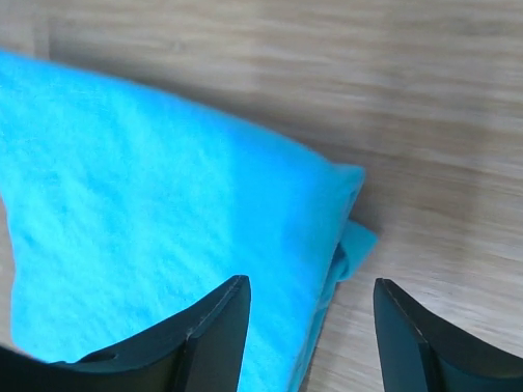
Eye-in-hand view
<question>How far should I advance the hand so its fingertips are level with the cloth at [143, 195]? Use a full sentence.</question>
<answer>Moving straight along its axis, the tool tip reaches the level of the cloth at [143, 195] after 66 millimeters.</answer>
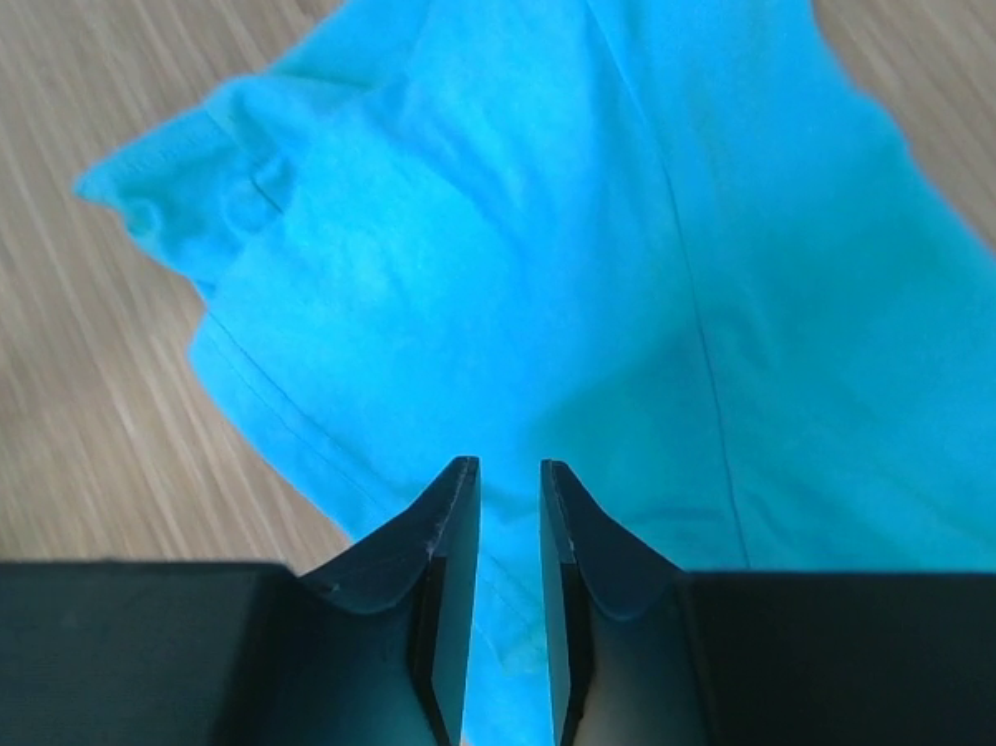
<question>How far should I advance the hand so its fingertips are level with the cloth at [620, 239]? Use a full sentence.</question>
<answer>Moving straight along its axis, the tool tip reaches the level of the cloth at [620, 239] after 82 millimeters.</answer>
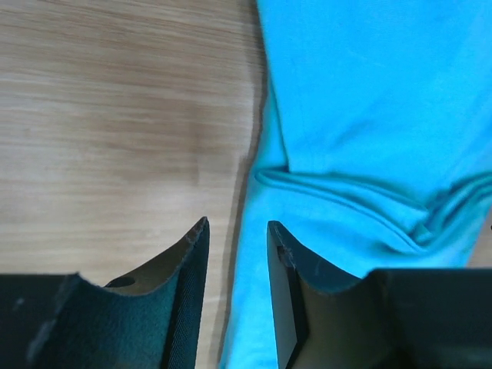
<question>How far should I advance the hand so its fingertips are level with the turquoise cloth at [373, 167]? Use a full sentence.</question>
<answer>Moving straight along its axis, the tool tip reaches the level of the turquoise cloth at [373, 167] after 43 millimeters.</answer>
